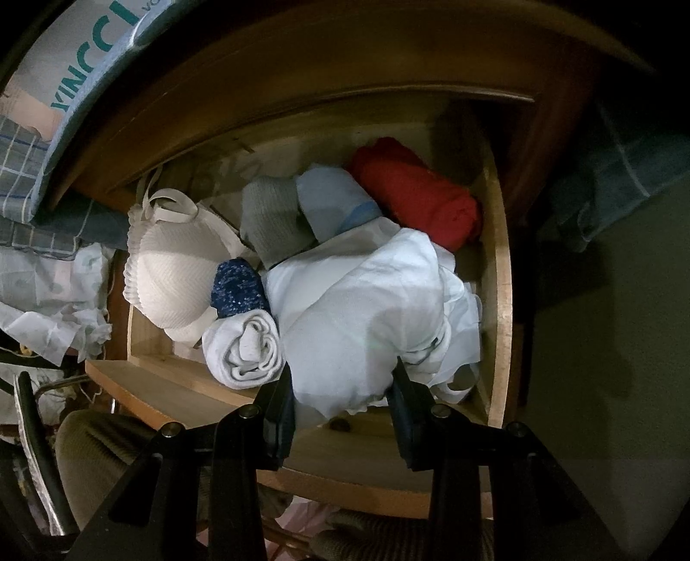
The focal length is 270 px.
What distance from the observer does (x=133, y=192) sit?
0.769 feet

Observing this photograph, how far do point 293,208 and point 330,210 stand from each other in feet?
0.123

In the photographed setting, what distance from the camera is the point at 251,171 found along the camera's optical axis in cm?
30.0

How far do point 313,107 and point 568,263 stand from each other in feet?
0.952

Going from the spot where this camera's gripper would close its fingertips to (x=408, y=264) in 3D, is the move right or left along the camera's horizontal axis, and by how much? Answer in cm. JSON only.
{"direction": "right", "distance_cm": 2.5}

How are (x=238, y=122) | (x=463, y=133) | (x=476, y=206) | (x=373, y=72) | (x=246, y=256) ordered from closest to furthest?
(x=373, y=72), (x=238, y=122), (x=476, y=206), (x=463, y=133), (x=246, y=256)

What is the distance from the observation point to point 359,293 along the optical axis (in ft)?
0.337

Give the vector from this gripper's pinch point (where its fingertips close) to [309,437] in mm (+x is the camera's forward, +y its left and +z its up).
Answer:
(9, 21, -48)

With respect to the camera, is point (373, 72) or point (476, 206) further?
point (476, 206)

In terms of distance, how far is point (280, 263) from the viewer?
9.16 inches

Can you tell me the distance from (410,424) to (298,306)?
0.132 meters

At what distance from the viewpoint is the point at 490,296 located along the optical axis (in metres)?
0.153

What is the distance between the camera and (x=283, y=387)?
3.61 inches

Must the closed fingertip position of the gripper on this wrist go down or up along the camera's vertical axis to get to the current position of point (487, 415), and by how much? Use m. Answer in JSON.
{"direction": "down", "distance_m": 0.039}

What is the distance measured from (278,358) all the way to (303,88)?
17.2 centimetres

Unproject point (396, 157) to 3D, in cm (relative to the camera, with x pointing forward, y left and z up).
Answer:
(20.1, -4.4, 11.4)

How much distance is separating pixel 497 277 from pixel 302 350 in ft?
0.397

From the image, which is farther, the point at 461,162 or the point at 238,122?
the point at 461,162

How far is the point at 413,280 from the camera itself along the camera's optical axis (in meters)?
0.103

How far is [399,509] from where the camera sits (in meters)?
0.082

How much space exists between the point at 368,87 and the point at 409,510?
19.3cm

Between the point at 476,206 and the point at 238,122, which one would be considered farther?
the point at 476,206

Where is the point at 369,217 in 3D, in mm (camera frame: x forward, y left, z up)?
(202, -20, 58)

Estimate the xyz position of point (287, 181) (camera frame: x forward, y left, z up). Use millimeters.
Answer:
(230, 52, 104)

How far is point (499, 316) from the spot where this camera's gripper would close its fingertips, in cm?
9.4

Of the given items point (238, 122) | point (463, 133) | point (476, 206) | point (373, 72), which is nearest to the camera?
point (373, 72)

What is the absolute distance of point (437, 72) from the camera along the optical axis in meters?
0.084
